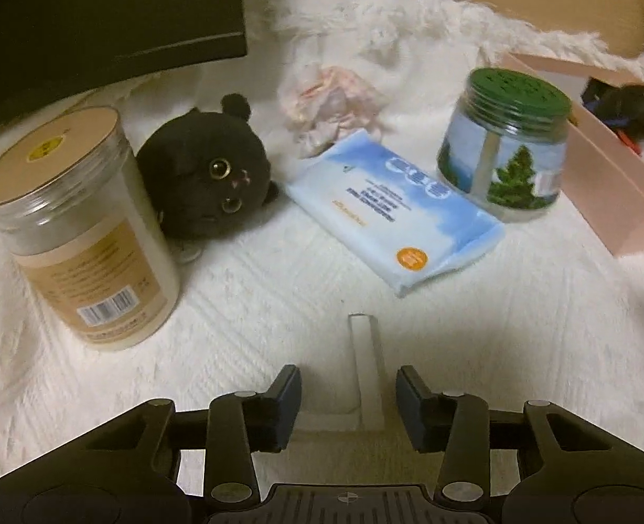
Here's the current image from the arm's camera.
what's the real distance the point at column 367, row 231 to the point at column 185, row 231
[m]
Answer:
0.101 meters
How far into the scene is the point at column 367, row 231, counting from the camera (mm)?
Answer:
210 millimeters
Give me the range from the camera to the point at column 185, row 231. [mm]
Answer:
211 millimeters
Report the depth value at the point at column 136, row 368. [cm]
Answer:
17.7 centimeters
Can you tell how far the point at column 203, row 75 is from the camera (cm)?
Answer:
28.4 centimeters
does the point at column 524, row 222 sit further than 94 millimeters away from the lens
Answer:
Yes
